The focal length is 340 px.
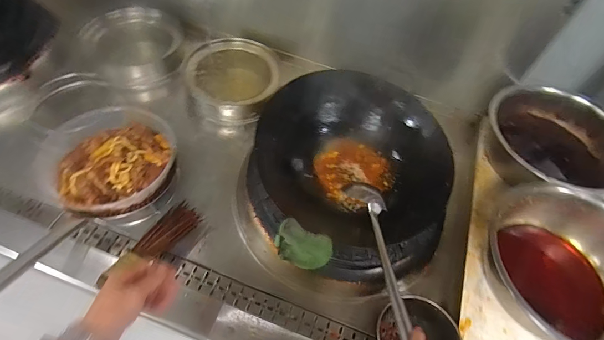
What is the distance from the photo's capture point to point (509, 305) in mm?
749

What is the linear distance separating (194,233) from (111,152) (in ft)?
0.89

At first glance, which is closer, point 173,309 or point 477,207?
point 173,309

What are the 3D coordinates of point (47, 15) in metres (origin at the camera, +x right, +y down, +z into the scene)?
(-0.829, -0.505, 1.106)

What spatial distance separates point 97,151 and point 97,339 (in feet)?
1.72

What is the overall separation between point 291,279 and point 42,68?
989 millimetres

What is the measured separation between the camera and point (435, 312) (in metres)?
0.75

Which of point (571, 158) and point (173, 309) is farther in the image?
point (571, 158)

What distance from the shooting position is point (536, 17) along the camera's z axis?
103.5 centimetres

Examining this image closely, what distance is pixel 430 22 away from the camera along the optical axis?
124.9cm

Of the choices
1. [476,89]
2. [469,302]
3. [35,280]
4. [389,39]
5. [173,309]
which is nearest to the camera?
[173,309]

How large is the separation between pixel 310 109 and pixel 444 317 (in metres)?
0.56

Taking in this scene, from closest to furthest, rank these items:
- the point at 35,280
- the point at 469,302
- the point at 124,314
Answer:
the point at 124,314 < the point at 469,302 < the point at 35,280

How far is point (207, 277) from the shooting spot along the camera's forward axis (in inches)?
30.82

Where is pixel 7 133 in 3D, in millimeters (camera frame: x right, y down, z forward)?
(-831, -104, 957)

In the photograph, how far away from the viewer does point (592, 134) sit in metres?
0.97

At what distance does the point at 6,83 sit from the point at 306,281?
1.01m

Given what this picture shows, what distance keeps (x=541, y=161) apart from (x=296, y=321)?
95.4 centimetres

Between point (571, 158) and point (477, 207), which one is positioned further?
point (571, 158)

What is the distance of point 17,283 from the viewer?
1.56 m

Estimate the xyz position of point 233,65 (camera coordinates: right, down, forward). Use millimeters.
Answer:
(-219, -331, 1074)

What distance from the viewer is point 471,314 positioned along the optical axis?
0.74m

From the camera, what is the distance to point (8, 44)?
1.05 metres
